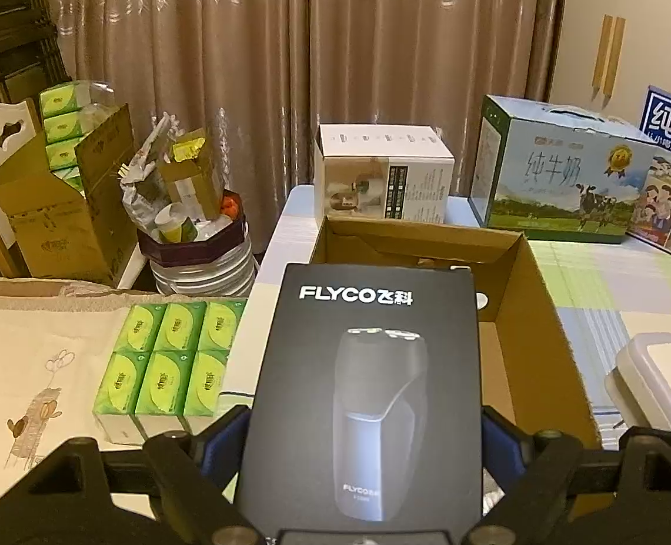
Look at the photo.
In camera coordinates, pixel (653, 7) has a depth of 0.7 m.
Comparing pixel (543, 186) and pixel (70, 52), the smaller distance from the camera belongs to pixel (543, 186).
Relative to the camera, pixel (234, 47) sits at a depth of 1.4 m.
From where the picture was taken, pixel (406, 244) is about 0.5 m away.
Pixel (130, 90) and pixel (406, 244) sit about 1.5 m from each other.
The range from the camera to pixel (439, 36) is 1.3 m.
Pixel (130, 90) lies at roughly 1.5 m from the camera.
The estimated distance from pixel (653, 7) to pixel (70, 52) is 1.9 m.
